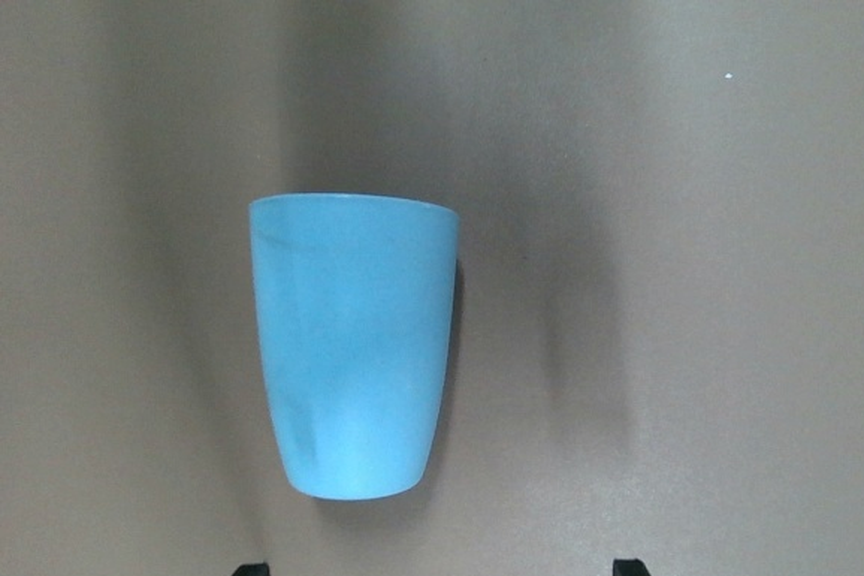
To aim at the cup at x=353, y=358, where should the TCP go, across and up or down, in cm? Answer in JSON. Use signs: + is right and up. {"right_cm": -3.3, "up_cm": 5.6}
